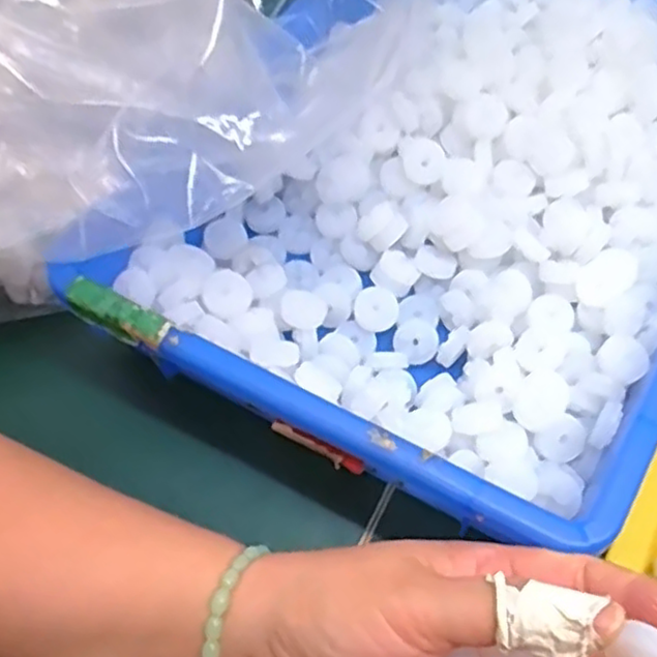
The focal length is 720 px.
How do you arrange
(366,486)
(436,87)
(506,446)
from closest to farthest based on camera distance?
(506,446)
(366,486)
(436,87)

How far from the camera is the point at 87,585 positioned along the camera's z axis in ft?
0.747

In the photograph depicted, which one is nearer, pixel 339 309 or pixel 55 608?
pixel 55 608

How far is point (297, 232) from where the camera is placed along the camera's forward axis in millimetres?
382

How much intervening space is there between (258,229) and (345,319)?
0.238 ft

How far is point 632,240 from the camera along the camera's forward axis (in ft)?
1.089

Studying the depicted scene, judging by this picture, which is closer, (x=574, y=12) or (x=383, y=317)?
(x=383, y=317)

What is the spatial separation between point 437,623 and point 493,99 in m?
0.267

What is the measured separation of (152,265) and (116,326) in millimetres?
47

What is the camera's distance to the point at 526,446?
0.284 metres

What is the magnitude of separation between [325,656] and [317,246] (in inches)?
8.68

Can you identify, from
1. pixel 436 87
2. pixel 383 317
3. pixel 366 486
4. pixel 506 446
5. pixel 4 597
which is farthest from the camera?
pixel 436 87

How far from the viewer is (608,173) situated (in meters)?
0.351

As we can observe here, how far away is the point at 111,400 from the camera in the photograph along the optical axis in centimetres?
34.7

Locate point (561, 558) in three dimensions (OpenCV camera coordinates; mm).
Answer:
(78, 77, 226)

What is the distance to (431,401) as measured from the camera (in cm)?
30.8

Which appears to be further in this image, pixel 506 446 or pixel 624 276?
pixel 624 276

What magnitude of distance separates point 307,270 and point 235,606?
0.618 ft

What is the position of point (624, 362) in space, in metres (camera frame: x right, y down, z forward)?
(0.124, 0.015, 0.291)

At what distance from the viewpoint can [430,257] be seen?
14.10 inches

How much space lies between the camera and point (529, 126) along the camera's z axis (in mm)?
365

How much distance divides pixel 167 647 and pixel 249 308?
0.510 ft

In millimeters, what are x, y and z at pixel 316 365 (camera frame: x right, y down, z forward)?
(-5, 18, 318)
